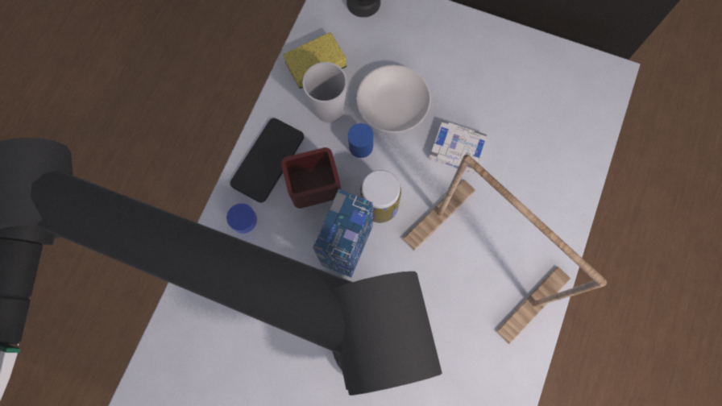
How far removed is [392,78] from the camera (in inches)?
43.06

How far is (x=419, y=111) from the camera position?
1.074 meters

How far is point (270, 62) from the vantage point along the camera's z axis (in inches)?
79.90

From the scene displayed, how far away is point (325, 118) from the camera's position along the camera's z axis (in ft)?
3.462

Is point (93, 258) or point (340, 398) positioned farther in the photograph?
point (93, 258)

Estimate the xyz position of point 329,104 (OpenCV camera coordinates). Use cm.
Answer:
(-5.4, -17.2, 98.3)

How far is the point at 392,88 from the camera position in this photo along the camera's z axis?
3.598ft

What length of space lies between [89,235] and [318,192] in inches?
14.91

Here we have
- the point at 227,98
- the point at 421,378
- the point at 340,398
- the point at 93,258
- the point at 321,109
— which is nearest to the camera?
the point at 421,378

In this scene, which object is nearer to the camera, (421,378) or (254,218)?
(421,378)

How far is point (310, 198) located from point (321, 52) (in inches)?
11.69

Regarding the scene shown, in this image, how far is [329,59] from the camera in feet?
3.557

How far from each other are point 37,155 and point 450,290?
0.676 m

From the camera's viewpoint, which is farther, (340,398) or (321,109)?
(321,109)

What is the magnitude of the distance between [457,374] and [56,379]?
138.6 centimetres

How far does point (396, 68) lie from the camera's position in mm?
1082

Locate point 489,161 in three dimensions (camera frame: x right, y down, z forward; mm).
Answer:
(241, -78, 1058)

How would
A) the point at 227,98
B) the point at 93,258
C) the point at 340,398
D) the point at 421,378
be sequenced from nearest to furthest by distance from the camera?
the point at 421,378
the point at 340,398
the point at 93,258
the point at 227,98

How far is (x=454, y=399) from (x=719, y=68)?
1.733 meters

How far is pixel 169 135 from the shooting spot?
1960 millimetres

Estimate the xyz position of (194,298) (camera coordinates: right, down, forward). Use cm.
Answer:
(-29.4, 16.9, 99.8)

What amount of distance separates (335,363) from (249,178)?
369 millimetres

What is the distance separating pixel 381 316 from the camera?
60.8 centimetres
